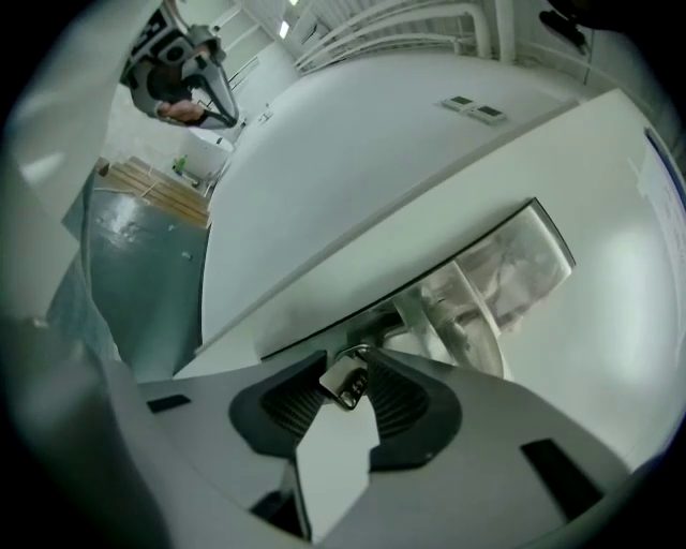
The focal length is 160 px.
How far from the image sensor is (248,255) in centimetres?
59.0

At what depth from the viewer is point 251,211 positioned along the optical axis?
703 mm

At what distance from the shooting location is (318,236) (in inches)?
16.43

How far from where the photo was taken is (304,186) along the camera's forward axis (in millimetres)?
532

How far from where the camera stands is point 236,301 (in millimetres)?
543

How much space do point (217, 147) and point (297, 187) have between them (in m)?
2.224

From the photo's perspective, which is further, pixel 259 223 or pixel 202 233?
pixel 202 233

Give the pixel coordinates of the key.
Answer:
(346, 383)

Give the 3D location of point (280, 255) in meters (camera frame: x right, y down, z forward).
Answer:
(-0.195, -0.049, 0.476)

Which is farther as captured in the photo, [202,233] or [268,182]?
[202,233]

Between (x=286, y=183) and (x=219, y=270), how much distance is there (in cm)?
55.2

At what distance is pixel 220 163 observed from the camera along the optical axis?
5.588 ft

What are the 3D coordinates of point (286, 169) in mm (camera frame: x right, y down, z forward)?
(-264, -469, 656)

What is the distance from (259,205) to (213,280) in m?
0.463

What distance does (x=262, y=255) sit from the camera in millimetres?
534

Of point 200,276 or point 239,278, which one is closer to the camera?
point 239,278

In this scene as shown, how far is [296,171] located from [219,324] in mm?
727

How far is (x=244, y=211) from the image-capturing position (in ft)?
2.466
